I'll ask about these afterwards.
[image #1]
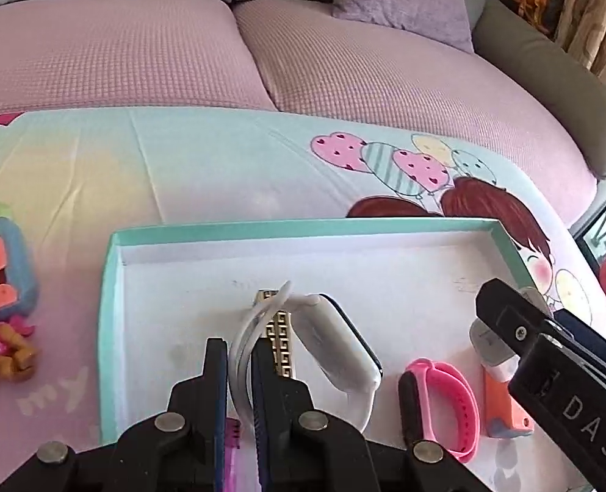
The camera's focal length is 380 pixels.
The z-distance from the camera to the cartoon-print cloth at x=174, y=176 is 25.9 cm.
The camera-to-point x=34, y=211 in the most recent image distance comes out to 20.5 cm.
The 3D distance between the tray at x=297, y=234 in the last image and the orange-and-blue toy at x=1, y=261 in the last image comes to 17.9 cm.
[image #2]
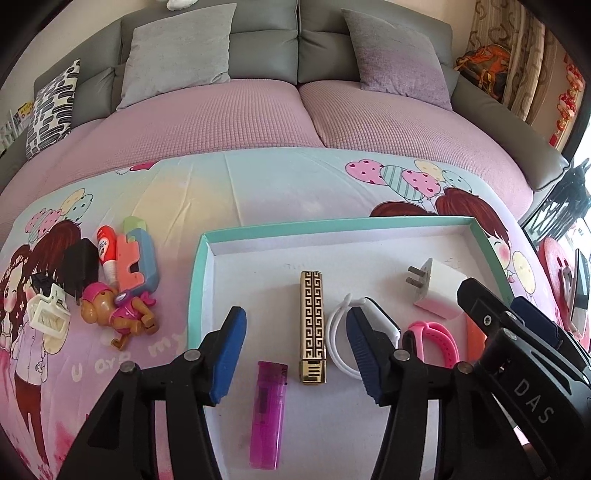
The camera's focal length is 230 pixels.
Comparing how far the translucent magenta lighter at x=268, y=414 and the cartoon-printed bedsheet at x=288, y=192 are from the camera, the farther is the cartoon-printed bedsheet.
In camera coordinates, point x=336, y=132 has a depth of 39.4 cm.
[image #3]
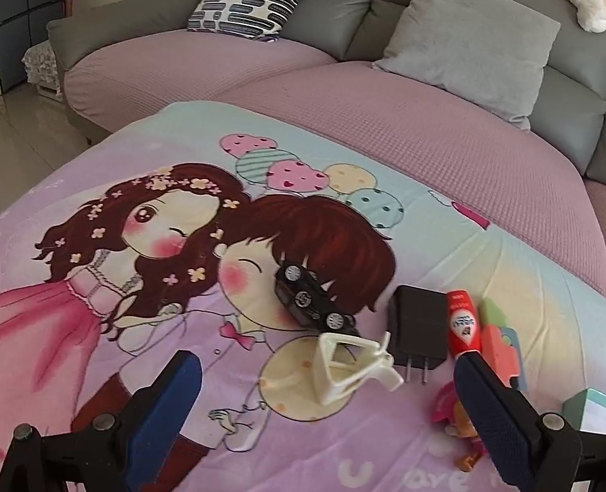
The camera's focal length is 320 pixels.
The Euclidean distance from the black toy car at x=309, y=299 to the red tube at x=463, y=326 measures 11.8 cm.
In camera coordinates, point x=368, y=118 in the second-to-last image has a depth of 40.0 cm.
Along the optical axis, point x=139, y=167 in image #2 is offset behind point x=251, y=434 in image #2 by 15.7 cm.
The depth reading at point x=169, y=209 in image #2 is 22.4 cm.
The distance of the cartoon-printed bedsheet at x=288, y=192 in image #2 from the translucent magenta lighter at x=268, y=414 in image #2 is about 21.2 cm.
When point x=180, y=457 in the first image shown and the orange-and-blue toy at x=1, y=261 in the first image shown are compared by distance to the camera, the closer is point x=180, y=457 in the first image shown.
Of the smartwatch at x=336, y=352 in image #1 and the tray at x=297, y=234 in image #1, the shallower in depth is the smartwatch.
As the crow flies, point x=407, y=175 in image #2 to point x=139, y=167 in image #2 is 40.5 cm.
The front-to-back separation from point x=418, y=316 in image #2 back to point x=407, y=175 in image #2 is 11.1 cm.
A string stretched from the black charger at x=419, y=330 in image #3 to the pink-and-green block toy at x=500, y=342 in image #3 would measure 7.3 cm.
